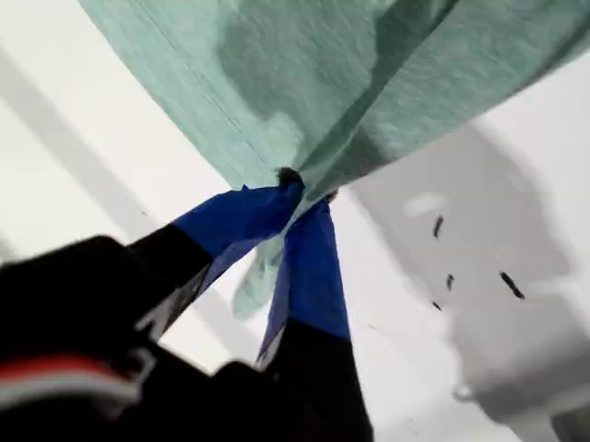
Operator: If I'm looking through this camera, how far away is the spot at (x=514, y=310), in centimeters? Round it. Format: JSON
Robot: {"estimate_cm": 20}
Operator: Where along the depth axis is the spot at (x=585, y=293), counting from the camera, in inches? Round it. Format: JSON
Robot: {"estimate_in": 7}
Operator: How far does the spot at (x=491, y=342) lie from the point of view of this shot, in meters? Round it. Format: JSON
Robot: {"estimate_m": 0.21}
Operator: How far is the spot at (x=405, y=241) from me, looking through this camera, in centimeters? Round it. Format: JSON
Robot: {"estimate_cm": 20}
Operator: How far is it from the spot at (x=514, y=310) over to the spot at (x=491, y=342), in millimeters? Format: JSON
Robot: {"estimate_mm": 24}
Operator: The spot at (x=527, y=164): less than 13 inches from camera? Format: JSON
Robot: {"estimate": true}
